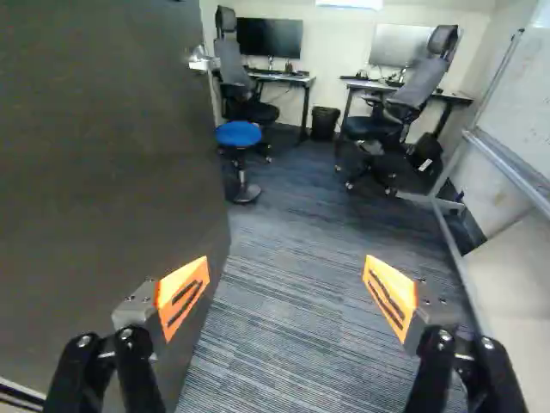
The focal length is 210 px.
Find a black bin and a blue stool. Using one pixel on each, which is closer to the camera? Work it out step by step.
Black bin: pixel (326, 124), depth ≈ 275.8 cm
Blue stool: pixel (240, 134), depth ≈ 138.5 cm
Compare the depths: 138.5 < 275.8
Answer: blue stool
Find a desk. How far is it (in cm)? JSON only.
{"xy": [284, 79], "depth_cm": 224.8}
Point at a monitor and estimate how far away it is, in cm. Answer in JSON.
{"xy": [269, 37], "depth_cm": 238.6}
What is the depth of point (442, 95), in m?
1.994
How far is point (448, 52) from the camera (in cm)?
144.9
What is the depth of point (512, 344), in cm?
82.7
